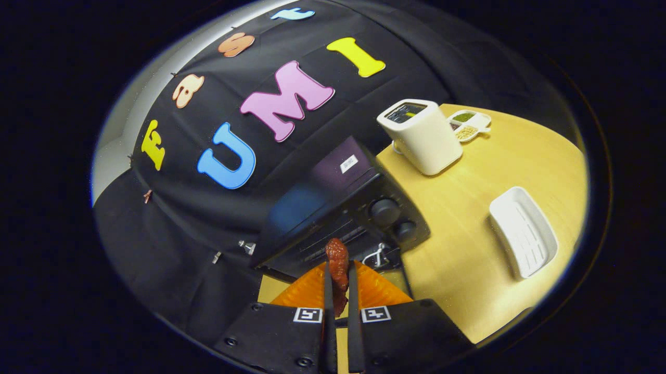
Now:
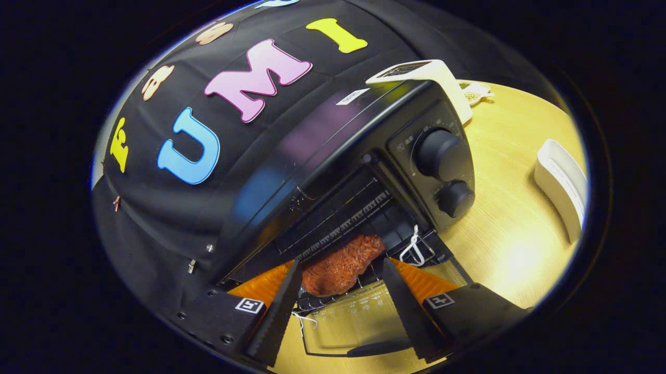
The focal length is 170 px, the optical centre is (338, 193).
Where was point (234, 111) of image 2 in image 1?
[268, 131]
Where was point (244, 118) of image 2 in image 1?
[277, 138]
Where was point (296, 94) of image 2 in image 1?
[321, 119]
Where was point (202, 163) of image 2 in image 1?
[239, 172]
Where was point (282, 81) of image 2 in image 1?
[308, 106]
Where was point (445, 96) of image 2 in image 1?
[387, 182]
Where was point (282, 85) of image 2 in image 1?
[309, 110]
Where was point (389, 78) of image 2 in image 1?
[391, 125]
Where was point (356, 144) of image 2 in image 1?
[337, 208]
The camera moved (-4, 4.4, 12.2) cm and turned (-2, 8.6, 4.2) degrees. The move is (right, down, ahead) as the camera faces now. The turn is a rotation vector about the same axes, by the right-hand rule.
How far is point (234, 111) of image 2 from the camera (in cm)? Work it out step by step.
In image 1: (268, 131)
Lens distortion: too large to triangulate
Estimated depth ≈ 50.4 cm
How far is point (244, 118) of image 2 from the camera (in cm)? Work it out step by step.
In image 1: (277, 138)
Lens distortion: too large to triangulate
Estimated depth ≈ 53.2 cm
